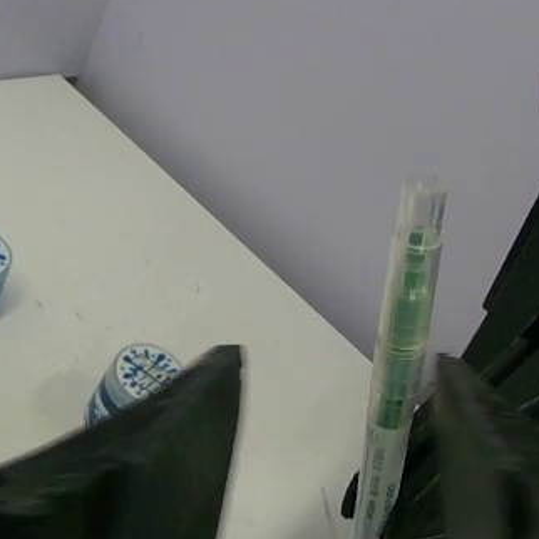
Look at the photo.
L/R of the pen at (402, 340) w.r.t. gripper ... right
